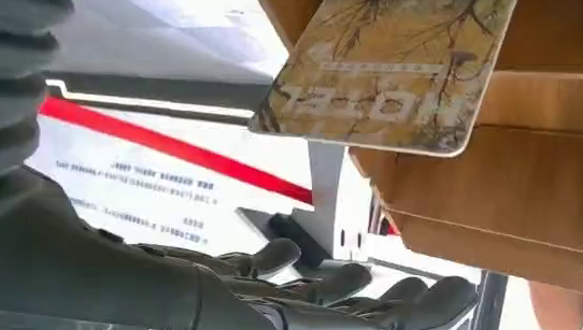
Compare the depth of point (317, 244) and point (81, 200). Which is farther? point (81, 200)
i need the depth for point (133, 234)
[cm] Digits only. 363
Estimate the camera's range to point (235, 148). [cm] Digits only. 343
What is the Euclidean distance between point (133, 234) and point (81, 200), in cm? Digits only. 74
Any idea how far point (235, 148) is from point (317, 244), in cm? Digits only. 224
